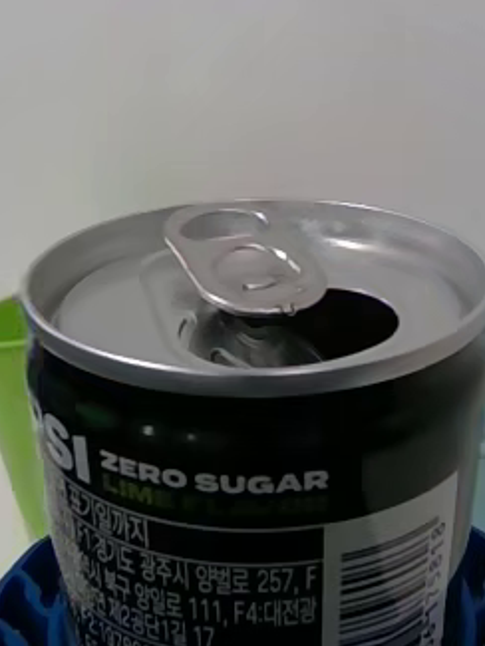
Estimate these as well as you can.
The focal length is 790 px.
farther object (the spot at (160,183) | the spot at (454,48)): The spot at (160,183)
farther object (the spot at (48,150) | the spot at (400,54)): The spot at (48,150)
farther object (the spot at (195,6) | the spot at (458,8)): The spot at (195,6)
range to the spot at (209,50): 525 millimeters
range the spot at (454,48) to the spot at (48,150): 409 millimeters
